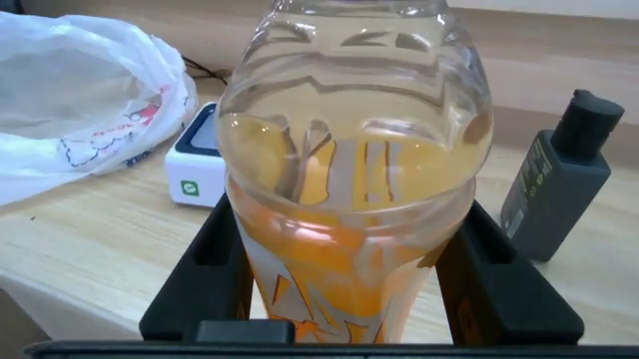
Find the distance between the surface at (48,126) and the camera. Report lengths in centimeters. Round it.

around 49 centimeters

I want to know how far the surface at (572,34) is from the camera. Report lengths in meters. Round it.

around 0.45 meters

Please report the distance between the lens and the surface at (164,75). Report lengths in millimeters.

around 494 millimeters

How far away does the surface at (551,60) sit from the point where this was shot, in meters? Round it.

around 0.48 meters

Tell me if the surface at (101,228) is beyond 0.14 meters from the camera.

yep

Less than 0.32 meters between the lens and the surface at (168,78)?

nope

